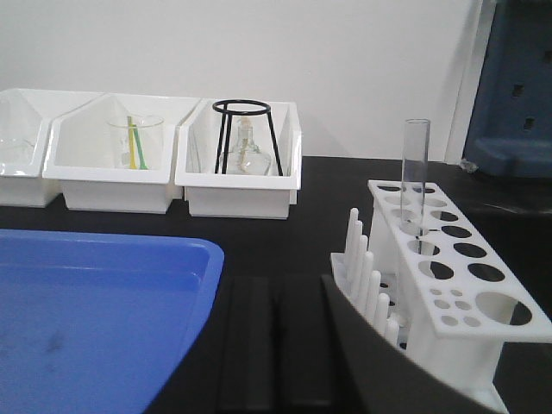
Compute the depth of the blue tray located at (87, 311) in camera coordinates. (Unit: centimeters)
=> 37.5 cm
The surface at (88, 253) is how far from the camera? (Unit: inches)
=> 16.8 in
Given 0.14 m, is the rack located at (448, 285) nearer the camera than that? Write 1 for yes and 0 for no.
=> 0
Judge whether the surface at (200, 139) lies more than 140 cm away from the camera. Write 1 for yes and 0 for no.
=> 0
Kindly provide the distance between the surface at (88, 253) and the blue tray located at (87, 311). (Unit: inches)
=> 2.8 in
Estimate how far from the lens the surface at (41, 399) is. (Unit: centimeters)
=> 29.1 cm
